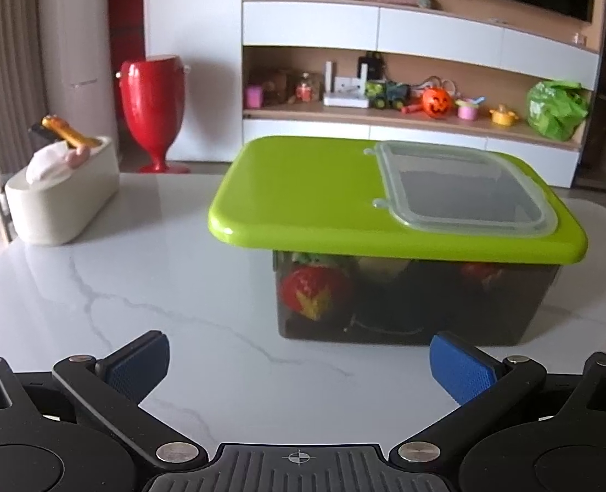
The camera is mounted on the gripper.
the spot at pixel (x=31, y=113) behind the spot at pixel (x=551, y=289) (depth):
0.9 m
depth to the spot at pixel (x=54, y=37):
1.4 m
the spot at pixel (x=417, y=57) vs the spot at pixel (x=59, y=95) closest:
the spot at pixel (x=59, y=95)
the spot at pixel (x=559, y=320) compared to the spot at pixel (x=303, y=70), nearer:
the spot at pixel (x=559, y=320)
